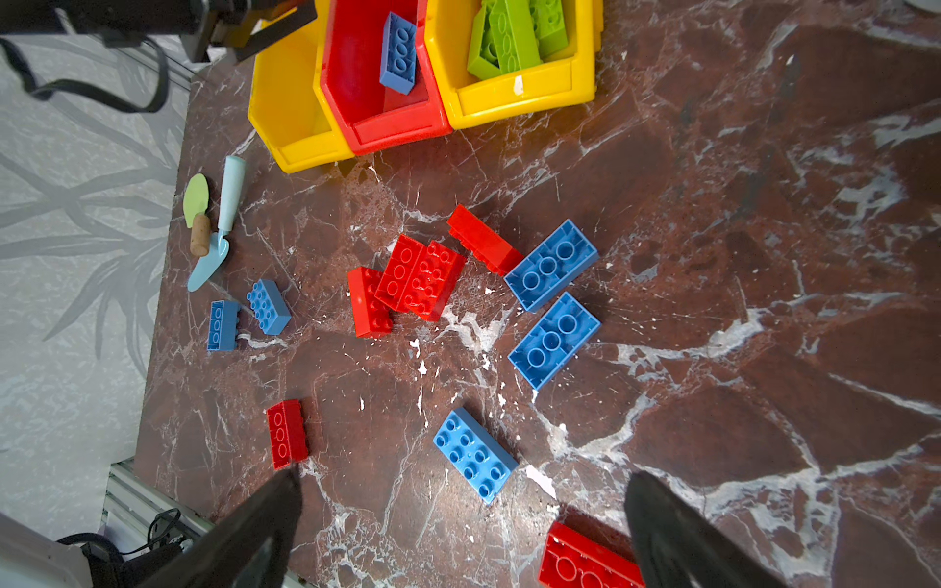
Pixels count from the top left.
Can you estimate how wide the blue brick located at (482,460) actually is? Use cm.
about 3.7 cm
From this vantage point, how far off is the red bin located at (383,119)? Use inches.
about 12.6 in
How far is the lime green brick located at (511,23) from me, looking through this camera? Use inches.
about 10.2 in
